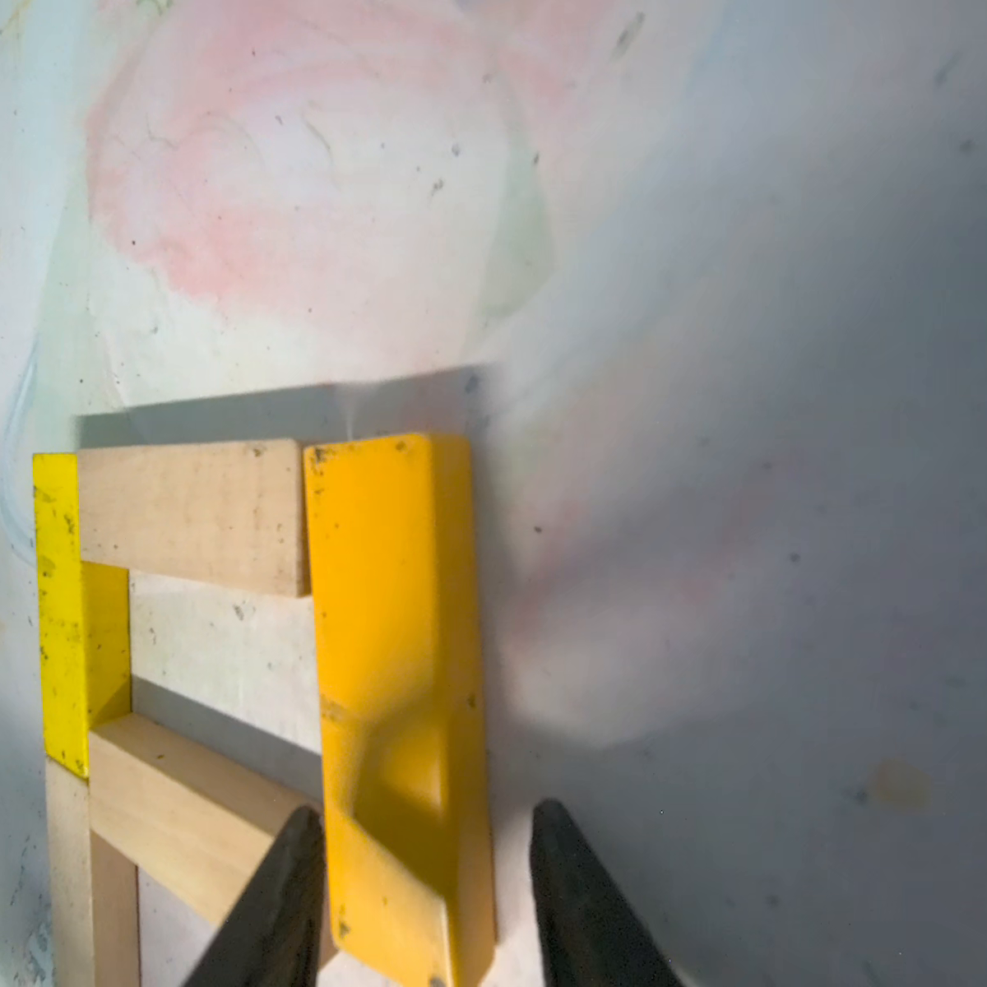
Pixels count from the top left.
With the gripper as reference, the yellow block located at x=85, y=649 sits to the left.
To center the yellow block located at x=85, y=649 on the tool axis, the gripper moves 3.9 inches to the left and 0.8 inches down.
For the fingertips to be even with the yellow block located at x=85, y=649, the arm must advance 2.6 inches.
